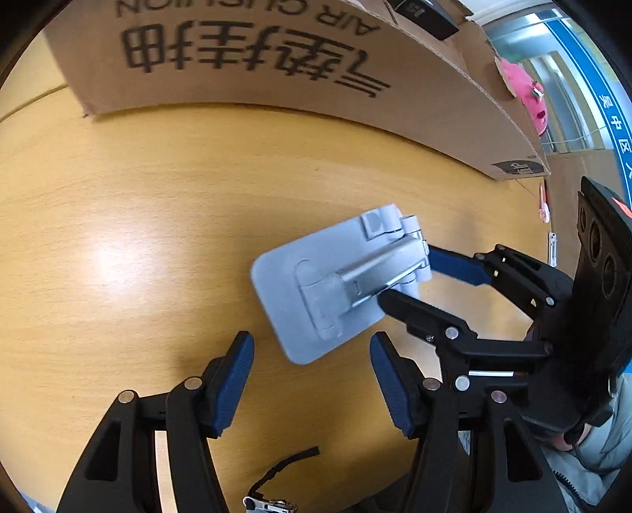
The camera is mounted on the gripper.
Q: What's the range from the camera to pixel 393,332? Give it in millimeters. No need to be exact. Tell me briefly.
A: Approximately 173 millimetres.
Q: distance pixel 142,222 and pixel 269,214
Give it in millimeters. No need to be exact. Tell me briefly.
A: Estimated: 72 millimetres.
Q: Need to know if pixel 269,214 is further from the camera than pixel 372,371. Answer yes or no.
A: No
